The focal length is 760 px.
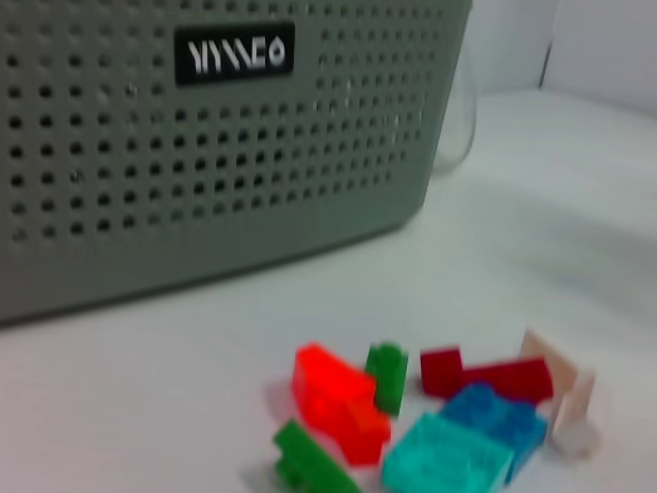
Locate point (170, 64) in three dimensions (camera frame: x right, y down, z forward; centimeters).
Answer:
(-5.9, -6.8, 28.7)

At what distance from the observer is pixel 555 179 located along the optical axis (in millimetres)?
592

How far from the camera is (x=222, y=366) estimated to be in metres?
0.29

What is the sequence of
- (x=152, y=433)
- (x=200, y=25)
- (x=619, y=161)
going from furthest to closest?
(x=619, y=161) > (x=200, y=25) > (x=152, y=433)

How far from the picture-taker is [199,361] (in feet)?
0.96

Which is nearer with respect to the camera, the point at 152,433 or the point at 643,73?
the point at 152,433

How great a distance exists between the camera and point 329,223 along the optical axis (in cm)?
38.5

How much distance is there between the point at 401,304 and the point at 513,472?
122 millimetres

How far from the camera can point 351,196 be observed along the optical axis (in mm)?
388

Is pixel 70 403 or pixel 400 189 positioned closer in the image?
pixel 70 403

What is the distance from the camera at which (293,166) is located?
13.72 inches

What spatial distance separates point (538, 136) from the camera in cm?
71.7

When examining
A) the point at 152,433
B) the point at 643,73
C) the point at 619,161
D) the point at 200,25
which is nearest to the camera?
the point at 152,433

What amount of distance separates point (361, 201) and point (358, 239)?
0.03 meters

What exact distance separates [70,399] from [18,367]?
0.03m

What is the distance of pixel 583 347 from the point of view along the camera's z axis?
0.35 meters

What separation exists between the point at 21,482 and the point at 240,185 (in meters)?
0.15

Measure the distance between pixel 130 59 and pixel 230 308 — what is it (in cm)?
11.3

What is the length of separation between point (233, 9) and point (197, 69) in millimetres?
27

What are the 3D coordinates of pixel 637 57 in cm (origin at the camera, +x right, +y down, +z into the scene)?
(35.4, -21.7, 88.1)

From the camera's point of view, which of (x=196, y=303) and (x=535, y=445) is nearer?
(x=535, y=445)

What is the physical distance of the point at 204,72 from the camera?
0.30 meters

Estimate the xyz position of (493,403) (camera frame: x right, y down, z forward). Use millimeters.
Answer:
(58, 55, 272)
